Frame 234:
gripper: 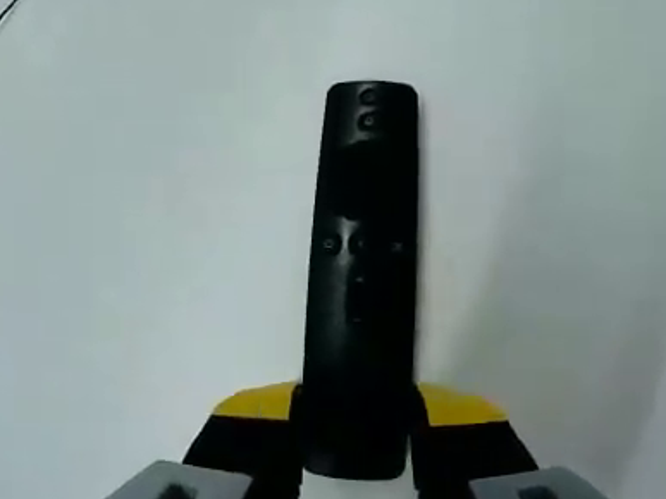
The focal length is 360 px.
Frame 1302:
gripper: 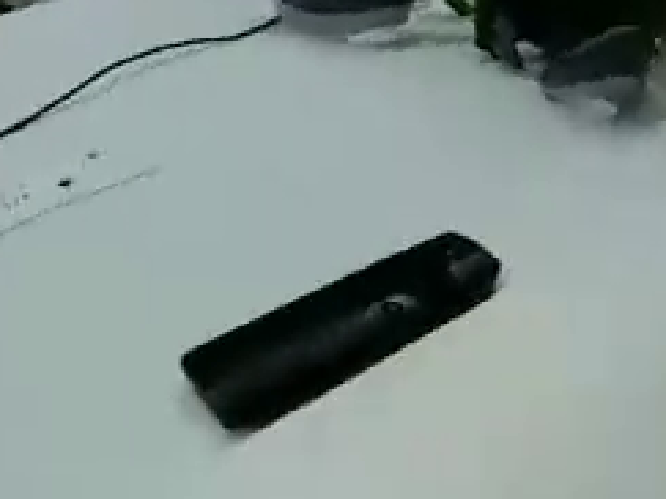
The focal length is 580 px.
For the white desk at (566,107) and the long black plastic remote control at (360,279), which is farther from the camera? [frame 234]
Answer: The white desk.
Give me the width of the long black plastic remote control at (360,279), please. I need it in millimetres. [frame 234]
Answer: 36 mm.
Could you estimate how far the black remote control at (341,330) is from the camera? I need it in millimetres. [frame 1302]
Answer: 235 mm.
